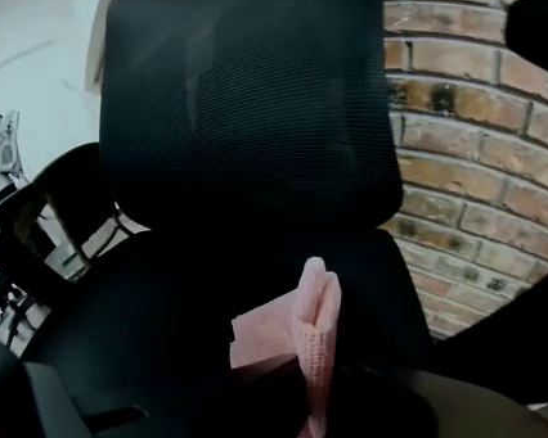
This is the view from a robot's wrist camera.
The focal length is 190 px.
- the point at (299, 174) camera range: 9.0 in
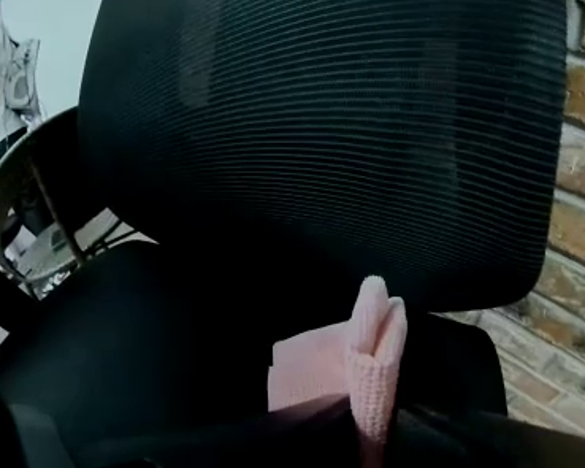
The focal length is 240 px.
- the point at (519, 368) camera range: 7.6 in
